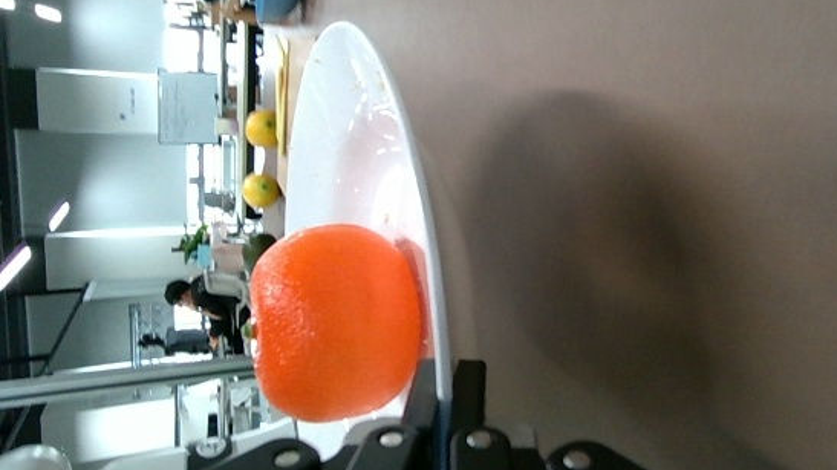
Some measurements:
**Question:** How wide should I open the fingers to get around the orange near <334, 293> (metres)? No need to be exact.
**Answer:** 0.05 metres

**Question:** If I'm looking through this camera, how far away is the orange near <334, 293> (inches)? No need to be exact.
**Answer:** 8 inches

